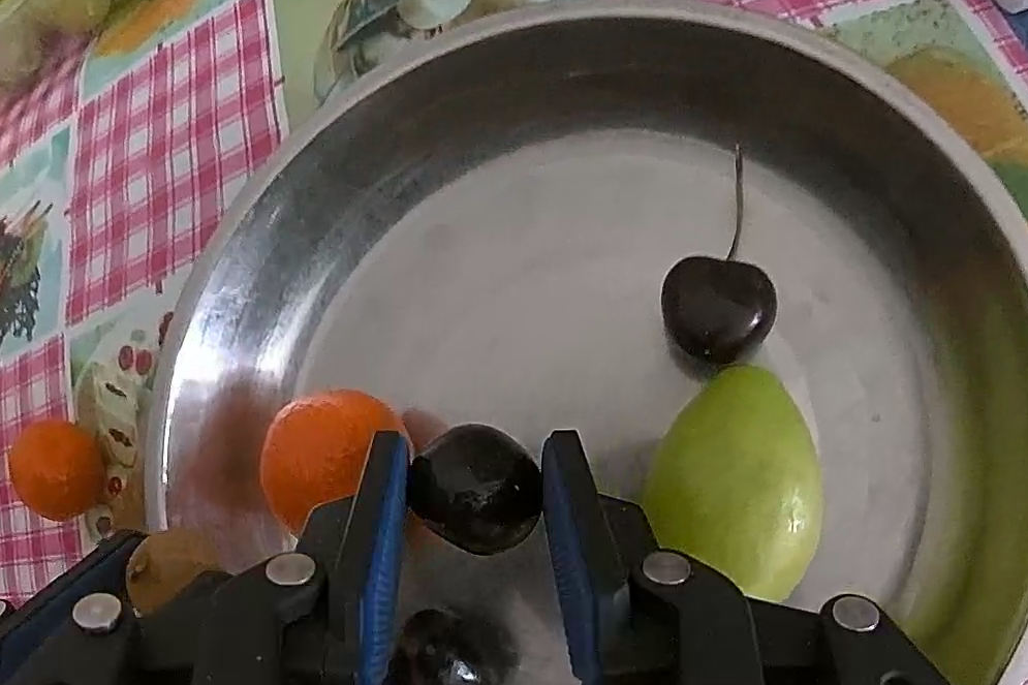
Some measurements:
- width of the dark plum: 2.6 centimeters
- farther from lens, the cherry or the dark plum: the cherry
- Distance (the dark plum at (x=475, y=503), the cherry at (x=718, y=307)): 6.8 centimeters
